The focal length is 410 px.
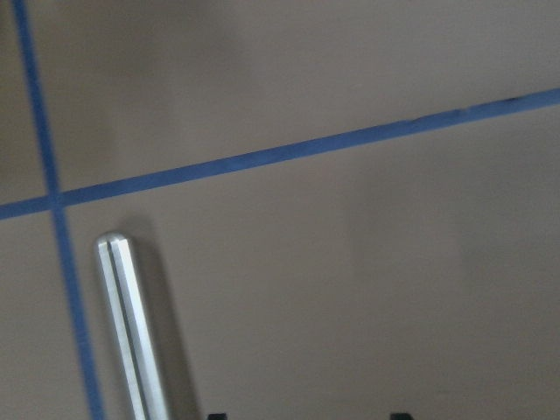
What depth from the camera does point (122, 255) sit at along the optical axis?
10.01 inches

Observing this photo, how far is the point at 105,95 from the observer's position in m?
0.269

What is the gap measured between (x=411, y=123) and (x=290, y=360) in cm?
16.4

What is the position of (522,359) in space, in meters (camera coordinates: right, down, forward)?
(0.141, 0.086, 0.236)

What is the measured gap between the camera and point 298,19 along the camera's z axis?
269mm

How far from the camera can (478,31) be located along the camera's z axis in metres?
0.262

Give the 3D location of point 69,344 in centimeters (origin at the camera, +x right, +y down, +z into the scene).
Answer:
(-13.0, 8.1, 25.0)

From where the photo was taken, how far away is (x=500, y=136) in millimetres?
253

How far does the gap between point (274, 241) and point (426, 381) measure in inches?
4.76

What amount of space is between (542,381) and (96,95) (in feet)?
1.070

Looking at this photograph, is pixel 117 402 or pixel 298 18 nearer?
pixel 117 402

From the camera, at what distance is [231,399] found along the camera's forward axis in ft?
0.795

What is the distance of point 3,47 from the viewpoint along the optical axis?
277 mm

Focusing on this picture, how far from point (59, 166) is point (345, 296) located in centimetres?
20.1

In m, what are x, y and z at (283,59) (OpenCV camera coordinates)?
(0.002, -0.100, 0.266)

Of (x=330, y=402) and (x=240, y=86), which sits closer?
(x=330, y=402)

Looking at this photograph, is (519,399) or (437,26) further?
(437,26)

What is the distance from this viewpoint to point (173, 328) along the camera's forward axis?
0.249 meters

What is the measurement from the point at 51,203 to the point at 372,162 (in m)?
0.207

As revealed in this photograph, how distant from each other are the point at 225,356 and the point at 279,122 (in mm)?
149

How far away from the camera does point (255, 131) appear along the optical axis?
0.261m
